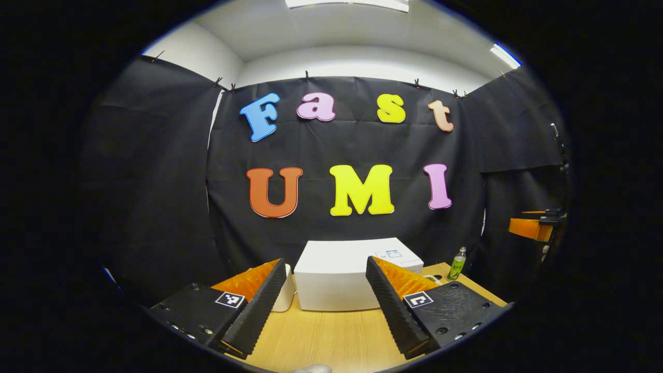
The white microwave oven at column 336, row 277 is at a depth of 0.398 metres.
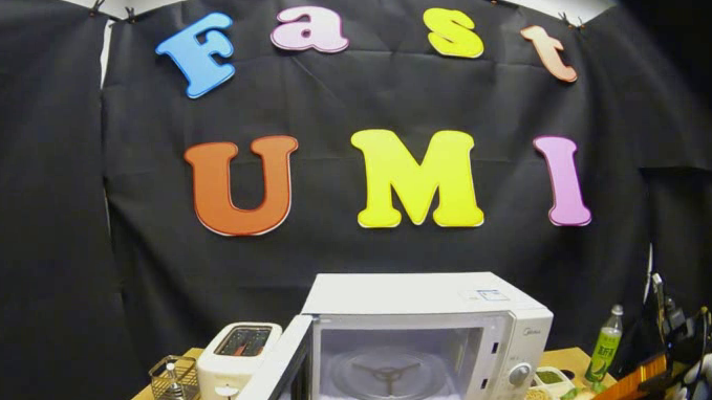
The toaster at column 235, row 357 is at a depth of 0.424 metres.
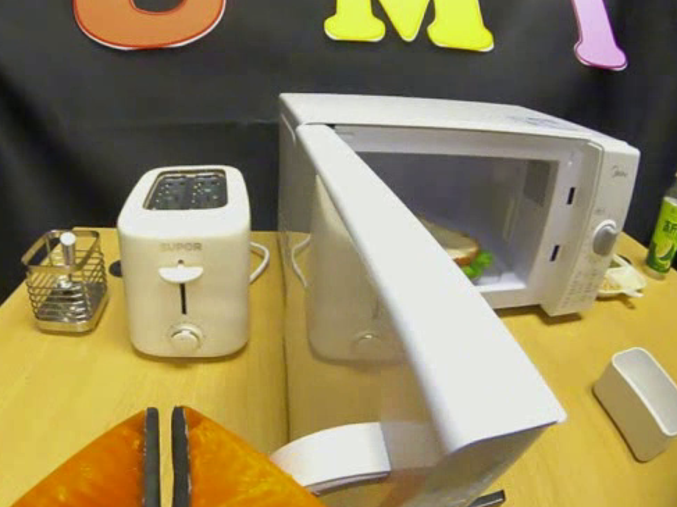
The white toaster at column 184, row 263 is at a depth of 0.345 metres.
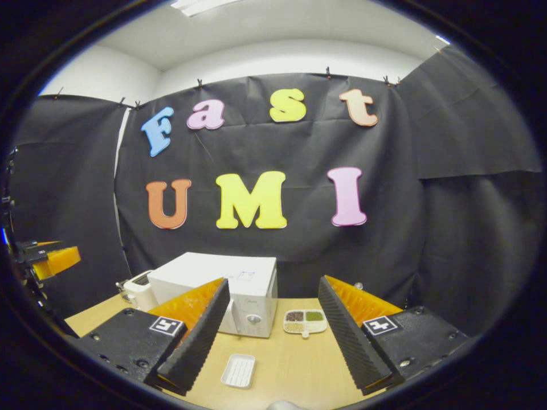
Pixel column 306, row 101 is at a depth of 0.847 metres.
